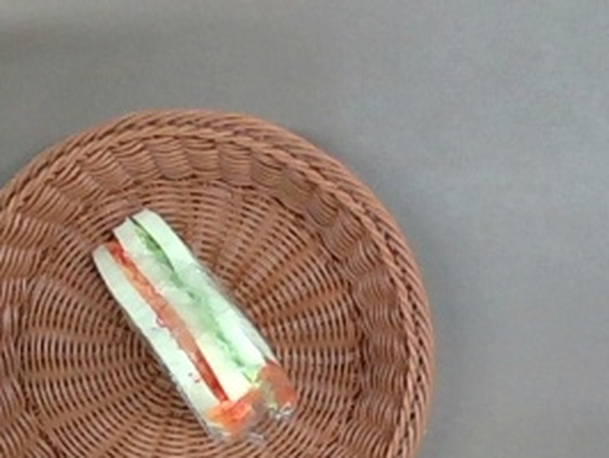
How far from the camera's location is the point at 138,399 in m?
0.555

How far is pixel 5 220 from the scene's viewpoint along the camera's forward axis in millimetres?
510

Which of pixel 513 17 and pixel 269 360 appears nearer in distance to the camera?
pixel 269 360

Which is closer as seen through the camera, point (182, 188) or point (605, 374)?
point (182, 188)

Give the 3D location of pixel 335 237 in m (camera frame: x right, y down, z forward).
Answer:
(0.018, 0.006, 0.548)

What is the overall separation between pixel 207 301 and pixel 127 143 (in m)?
0.109

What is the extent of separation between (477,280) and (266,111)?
173 mm

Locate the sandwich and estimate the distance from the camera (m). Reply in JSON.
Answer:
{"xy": [193, 328], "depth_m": 0.462}

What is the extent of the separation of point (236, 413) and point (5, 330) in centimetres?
18.5

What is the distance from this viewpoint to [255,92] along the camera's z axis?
57.1 centimetres

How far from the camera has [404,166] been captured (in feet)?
1.899

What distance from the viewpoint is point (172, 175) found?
1.792ft

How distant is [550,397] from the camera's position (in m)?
0.590

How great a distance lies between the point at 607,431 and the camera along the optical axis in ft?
1.946

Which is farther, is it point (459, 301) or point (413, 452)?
point (459, 301)

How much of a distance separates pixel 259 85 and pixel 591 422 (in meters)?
0.309

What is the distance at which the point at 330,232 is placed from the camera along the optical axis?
54.9 cm

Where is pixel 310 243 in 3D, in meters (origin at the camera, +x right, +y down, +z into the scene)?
(0.003, 0.010, 0.559)
